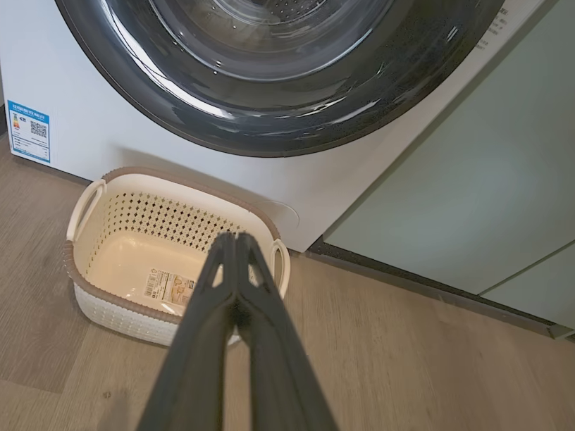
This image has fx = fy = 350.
the point at (8,186) camera depth (mm) = 549
deeper of the point at (558,385) and the point at (221,26) = point at (558,385)
range to the point at (321,367) (mm) = 648
